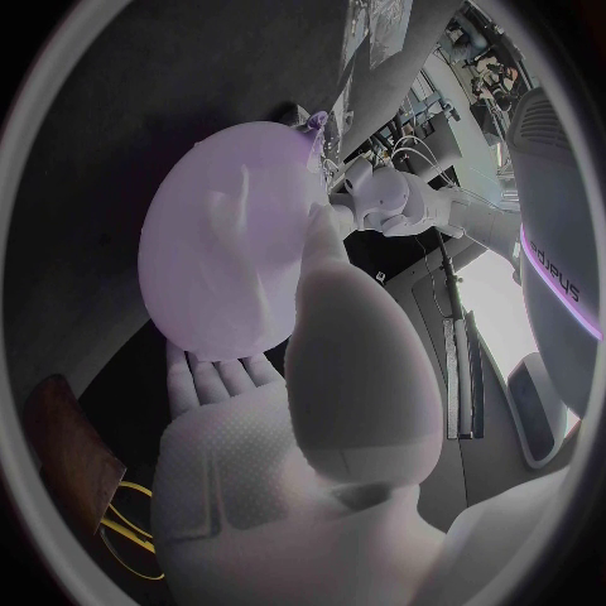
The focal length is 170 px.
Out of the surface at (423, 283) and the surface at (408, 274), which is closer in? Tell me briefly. The nearer one is the surface at (423, 283).
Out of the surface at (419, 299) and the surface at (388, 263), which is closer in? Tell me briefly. The nearer one is the surface at (419, 299).
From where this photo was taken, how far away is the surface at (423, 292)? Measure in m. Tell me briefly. It's about 1.88 meters away.
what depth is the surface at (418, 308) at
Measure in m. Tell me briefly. The surface at (418, 308) sits about 1.82 meters away.
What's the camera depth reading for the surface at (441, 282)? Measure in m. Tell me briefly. Roughly 1.72 meters.
